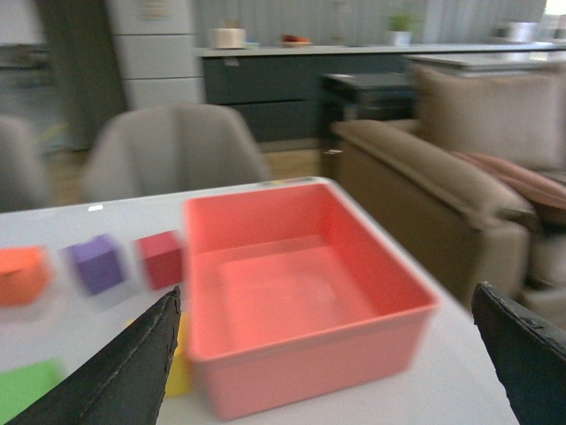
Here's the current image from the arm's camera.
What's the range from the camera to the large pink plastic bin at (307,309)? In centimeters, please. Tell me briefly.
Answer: It's about 49.6 centimetres away.
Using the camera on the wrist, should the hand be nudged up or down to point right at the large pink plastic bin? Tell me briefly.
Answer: Camera frame says down.
